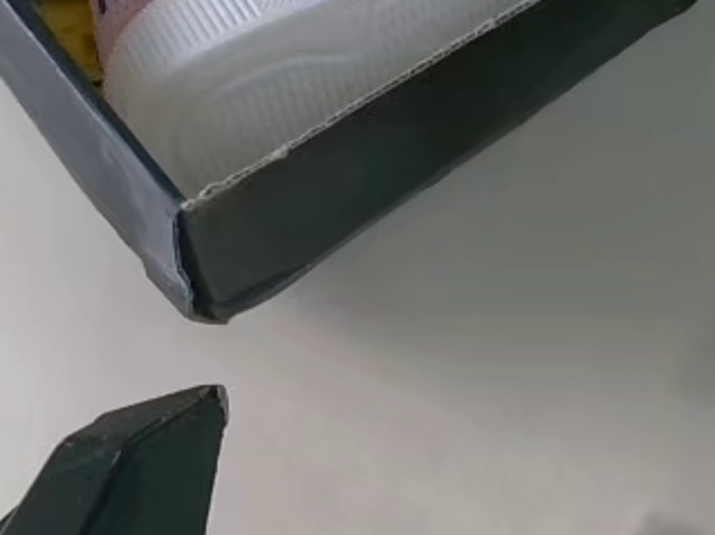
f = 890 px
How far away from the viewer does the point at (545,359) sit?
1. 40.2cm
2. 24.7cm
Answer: 2
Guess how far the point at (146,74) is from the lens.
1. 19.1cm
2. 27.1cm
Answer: 1
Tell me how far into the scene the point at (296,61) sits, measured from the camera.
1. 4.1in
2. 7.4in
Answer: 2
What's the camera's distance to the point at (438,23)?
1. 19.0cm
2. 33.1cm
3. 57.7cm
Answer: 1
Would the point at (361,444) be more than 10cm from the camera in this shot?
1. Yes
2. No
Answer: 1
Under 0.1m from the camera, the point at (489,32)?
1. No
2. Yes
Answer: 1
